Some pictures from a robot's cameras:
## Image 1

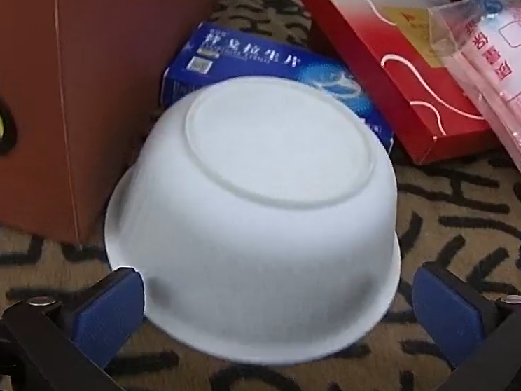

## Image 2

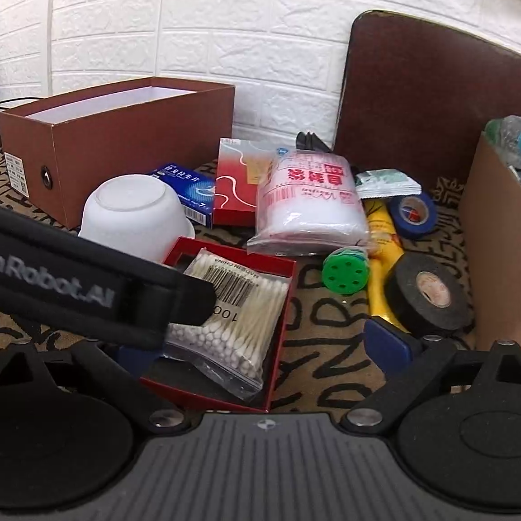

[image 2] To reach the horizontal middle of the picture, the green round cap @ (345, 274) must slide left.
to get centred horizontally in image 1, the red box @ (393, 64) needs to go left.
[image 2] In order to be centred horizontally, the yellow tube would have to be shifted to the left.
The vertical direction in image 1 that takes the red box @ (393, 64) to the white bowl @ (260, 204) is down.
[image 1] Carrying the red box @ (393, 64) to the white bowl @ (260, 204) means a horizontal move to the left in the frame.
